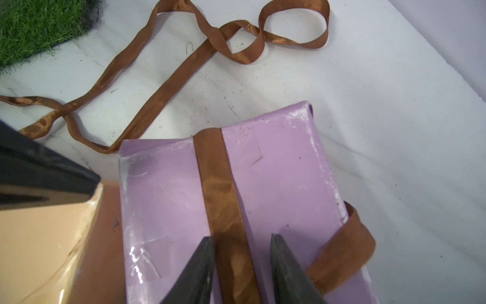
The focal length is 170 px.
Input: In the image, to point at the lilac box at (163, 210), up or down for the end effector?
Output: up
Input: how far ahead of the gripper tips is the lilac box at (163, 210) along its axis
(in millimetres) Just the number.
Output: 12
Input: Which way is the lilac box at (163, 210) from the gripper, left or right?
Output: left
